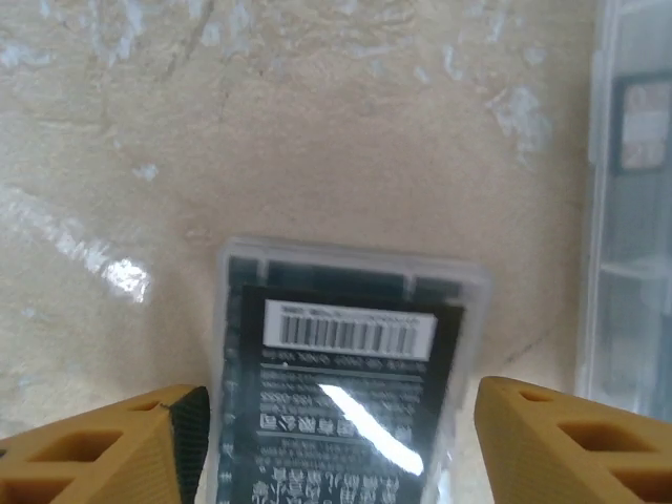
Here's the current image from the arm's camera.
<question>Say the depth of the book at 347,389. Answer in centimetres.</question>
<answer>~9.2cm</answer>
<question>Depth reading at the point at 496,448? Answer in centimetres.</question>
<answer>~8.3cm</answer>
<question>The book at 347,389 to the point at 158,189, how far? Answer in centimetres.</question>
<answer>~5.9cm</answer>
<question>distance from camera to the point at 26,464? Answer in centimetres.</question>
<answer>~6.1cm</answer>
<question>distance the point at 338,50 and the point at 456,194
Answer in centimetres.</question>
<answer>~3.7cm</answer>
<question>I want to know how far the point at 278,57 is from the camera. Answer in centimetres.</question>
<answer>~7.9cm</answer>
